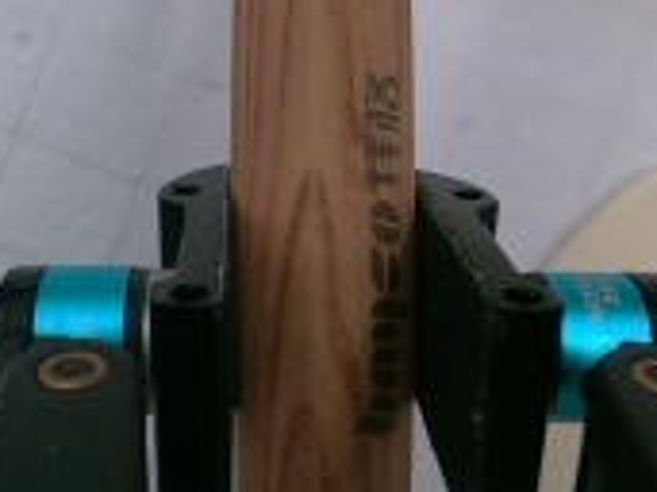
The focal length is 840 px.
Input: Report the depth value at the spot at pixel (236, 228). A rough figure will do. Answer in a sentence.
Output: The spot at pixel (236, 228) is at a depth of 4 inches.
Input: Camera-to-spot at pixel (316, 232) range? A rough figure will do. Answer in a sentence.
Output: The camera's distance to the spot at pixel (316, 232) comes out to 3 inches.
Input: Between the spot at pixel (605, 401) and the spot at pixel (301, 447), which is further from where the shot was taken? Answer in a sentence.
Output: Of the spot at pixel (301, 447) and the spot at pixel (605, 401), the one sitting further away is the spot at pixel (301, 447).
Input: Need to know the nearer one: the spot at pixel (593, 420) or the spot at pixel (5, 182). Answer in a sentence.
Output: Comparing the spot at pixel (593, 420) and the spot at pixel (5, 182), the smaller distance from the camera belongs to the spot at pixel (593, 420).
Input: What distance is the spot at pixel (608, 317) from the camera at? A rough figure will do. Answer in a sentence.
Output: Looking through the camera, the spot at pixel (608, 317) is about 3 inches away.
